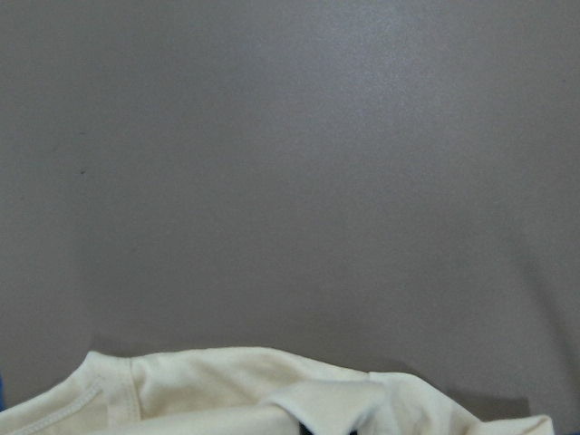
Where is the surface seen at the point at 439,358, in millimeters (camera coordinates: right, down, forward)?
(68, 65, 191)

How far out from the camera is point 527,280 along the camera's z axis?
190 mm

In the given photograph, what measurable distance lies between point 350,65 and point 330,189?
0.065 metres

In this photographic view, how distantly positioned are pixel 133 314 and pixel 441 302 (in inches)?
5.94

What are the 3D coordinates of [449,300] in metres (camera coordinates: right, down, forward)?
(0.073, 0.039, 0.194)

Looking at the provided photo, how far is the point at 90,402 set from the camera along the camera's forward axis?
0.678ft

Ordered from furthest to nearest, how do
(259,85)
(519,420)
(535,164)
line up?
(259,85) > (535,164) > (519,420)

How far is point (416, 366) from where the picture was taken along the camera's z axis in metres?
0.192

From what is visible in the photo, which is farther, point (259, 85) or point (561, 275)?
point (259, 85)

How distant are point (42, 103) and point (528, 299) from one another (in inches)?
10.60

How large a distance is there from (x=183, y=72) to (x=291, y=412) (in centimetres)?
17.6

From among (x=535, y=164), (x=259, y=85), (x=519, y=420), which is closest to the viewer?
(x=519, y=420)

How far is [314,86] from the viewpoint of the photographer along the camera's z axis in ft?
0.701

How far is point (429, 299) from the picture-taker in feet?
0.638

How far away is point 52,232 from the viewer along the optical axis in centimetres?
22.3

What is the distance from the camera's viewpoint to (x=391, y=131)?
0.206m

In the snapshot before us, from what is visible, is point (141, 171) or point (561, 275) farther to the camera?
point (141, 171)

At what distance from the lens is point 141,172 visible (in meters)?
0.221

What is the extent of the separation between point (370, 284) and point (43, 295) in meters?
0.169

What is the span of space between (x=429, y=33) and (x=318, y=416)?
18.7 centimetres

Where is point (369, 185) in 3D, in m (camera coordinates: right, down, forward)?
(0.038, -0.015, 0.204)

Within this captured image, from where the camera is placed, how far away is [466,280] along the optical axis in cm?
19.4

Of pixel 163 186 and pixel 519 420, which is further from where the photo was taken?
pixel 163 186
